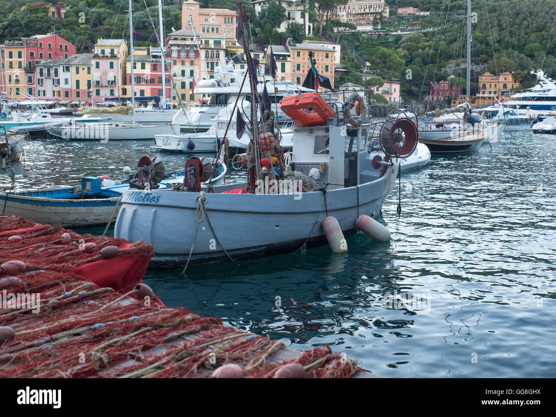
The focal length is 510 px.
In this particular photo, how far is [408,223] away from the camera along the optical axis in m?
16.6

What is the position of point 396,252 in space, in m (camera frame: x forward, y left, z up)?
(13.39, -3.09, -1.14)

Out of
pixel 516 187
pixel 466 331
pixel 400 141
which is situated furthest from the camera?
pixel 516 187

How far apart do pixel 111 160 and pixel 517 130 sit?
188ft

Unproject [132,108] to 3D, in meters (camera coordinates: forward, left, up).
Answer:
(48.70, 13.75, 9.44)

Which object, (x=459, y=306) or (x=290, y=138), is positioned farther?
(x=290, y=138)

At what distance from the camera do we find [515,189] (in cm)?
2292

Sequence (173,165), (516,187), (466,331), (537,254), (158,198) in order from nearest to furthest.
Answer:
1. (466,331)
2. (158,198)
3. (537,254)
4. (516,187)
5. (173,165)

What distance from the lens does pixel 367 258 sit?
12.9m

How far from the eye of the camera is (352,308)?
31.6 ft

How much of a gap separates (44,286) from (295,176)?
24.0 feet

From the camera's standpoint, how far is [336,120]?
1401 centimetres

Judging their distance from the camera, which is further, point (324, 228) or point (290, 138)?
point (290, 138)

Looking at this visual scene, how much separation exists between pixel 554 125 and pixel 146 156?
61520 mm

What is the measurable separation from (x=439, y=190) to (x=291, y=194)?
507 inches

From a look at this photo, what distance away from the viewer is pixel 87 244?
28.0 feet

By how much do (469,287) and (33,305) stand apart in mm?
8325

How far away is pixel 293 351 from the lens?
5.01m

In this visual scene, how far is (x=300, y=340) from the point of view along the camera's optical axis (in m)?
8.16

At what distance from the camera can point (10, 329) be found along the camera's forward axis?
16.7 ft

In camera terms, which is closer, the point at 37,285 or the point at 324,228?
the point at 37,285

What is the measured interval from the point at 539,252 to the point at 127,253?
10355mm

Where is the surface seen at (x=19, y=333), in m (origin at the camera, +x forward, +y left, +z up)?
(5.23, 2.62, -1.27)
